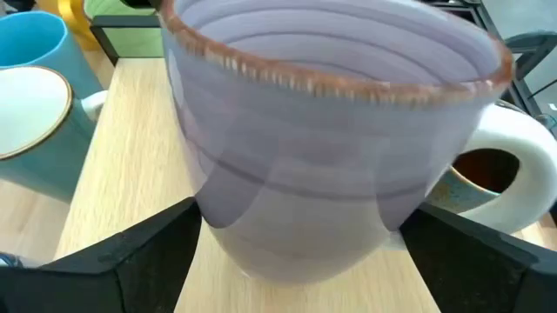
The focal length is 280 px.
To slide the handle located at (91, 103) toward the lavender mug located at (337, 91), which way should I push it, left or right, from the camera's view?
right
For a person facing the camera, which one is on their left, the handle located at (91, 103) or the lavender mug located at (337, 91)?
the lavender mug
If the handle located at (91, 103) and the lavender mug located at (337, 91) swapped places, would the handle located at (91, 103) end up closer to the camera than it is now?
yes
